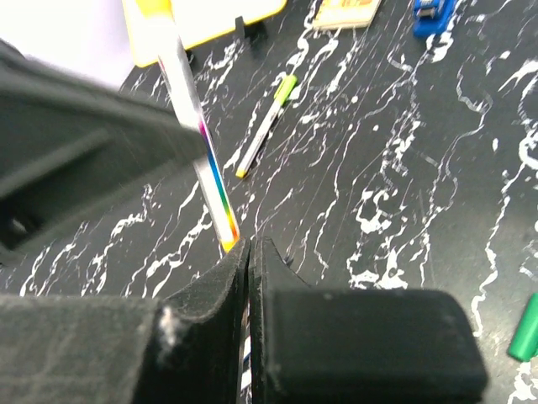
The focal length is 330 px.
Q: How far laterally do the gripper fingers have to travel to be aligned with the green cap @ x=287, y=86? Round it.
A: 3 centimeters to the right
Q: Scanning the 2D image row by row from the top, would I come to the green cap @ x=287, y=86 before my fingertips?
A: yes
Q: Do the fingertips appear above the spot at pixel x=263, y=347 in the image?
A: yes
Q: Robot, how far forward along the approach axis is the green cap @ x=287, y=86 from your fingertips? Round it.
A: 28 centimeters
